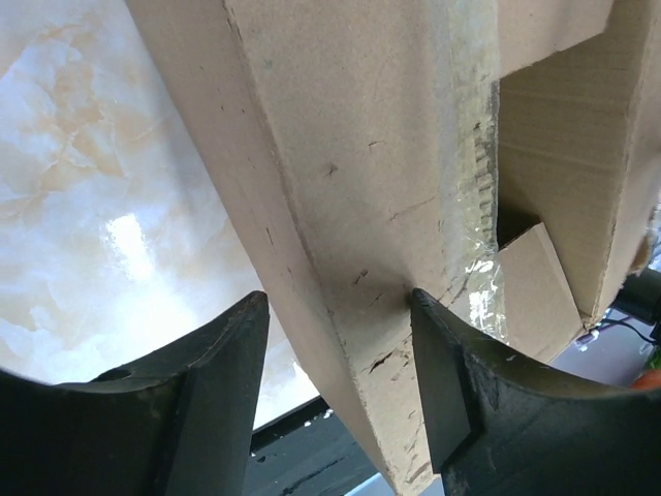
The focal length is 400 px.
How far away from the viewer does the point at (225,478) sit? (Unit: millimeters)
96 millimeters.
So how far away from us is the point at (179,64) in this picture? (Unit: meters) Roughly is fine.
0.13 meters or so.
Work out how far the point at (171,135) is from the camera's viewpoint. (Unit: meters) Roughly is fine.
The camera is 0.18 meters from the point at (171,135).
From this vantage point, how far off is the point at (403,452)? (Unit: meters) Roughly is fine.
0.18 meters or so.
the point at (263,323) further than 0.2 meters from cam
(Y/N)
N
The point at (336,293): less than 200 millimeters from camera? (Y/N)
Y
